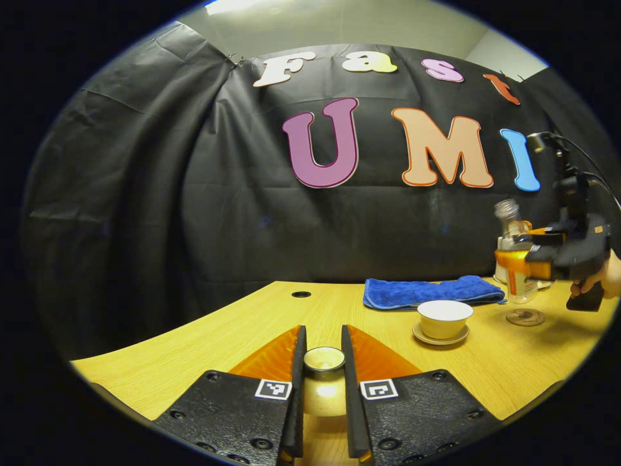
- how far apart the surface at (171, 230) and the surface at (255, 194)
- Around 31.5 cm.
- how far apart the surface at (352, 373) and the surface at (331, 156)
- Around 61.9 cm.
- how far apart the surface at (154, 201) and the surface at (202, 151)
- Around 25.6 cm.
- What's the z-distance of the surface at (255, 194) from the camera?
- Around 68.4 cm.
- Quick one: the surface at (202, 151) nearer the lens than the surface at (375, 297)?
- No.
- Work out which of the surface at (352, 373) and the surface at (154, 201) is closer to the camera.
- The surface at (352, 373).
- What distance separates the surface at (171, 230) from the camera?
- Around 52.1 cm.
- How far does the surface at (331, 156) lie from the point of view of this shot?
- Around 59.0 cm.
